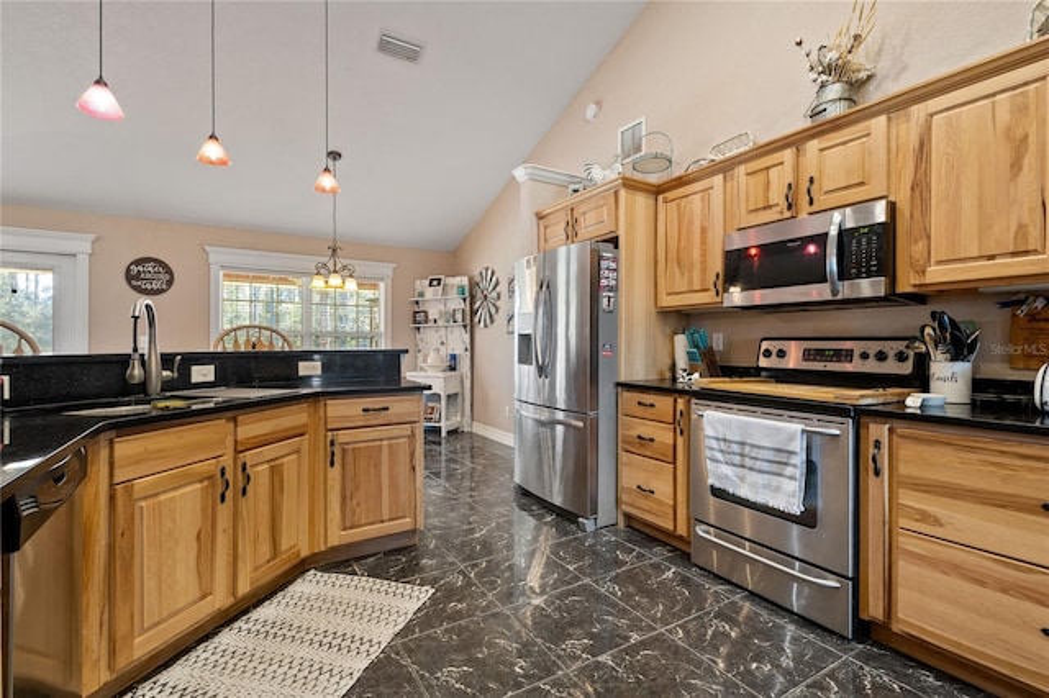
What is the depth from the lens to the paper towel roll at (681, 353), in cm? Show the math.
Edges: (679, 333), (682, 371)
True size across the view ~ 25.3 cm
Size in the image = sqrt((682 - 679)**2 + (371 - 333)**2) = 38 px
Focal length ~ 490 px
Depth = focal length * true size / size in the image = 490 * 25.3 / 38 = 326.2 cm
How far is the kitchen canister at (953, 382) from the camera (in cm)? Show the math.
Edges: (950, 360), (950, 404)
True size across the view ~ 16.9 cm
Size in the image = 404 - 360 = 44 px
Depth = focal length * true size / size in the image = 490 * 16.9 / 44 = 188.2 cm
